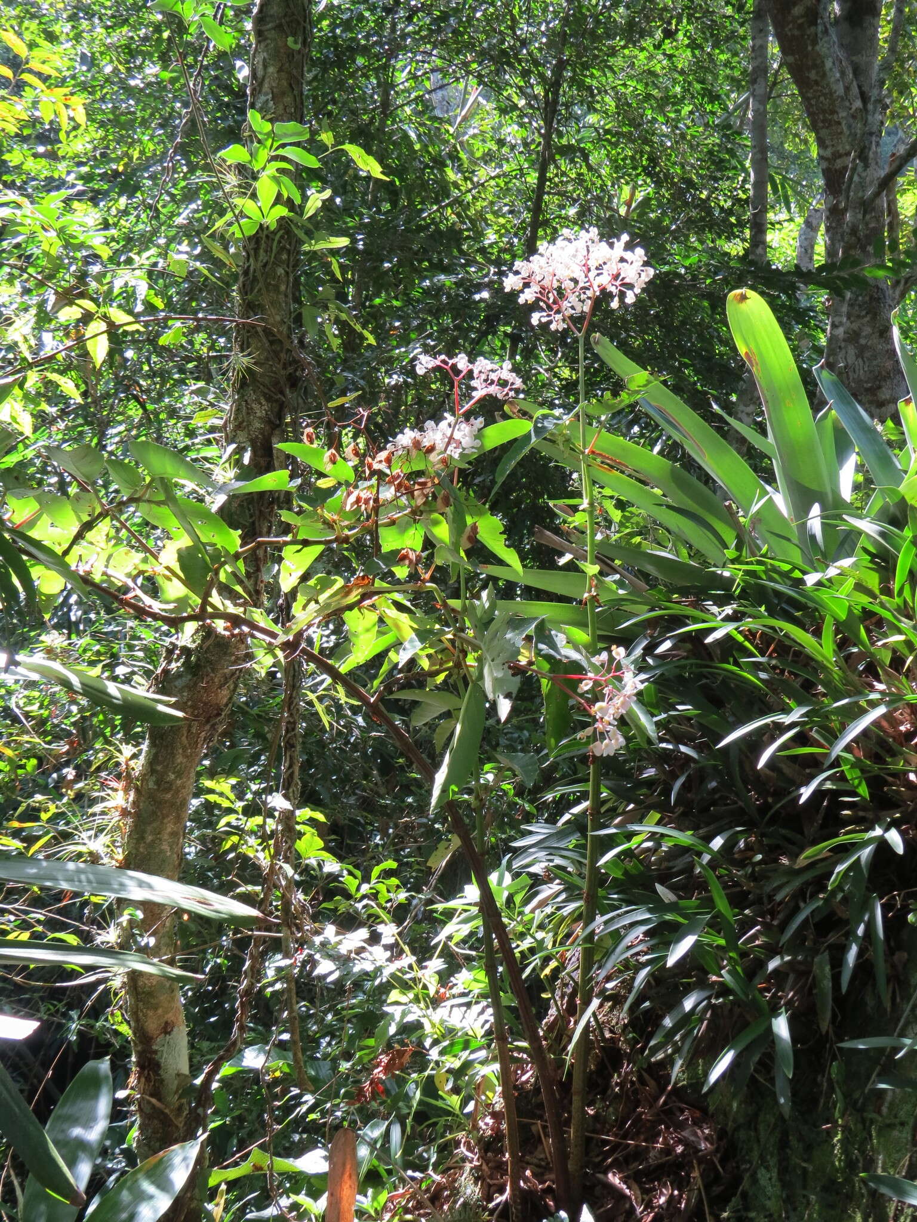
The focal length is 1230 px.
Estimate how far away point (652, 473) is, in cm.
173.0
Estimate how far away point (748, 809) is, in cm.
147.9
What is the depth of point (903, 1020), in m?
1.286
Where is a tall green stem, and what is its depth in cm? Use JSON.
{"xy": [588, 846], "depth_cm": 125.9}
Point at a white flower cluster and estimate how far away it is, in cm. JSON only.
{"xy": [577, 276], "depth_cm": 128.0}
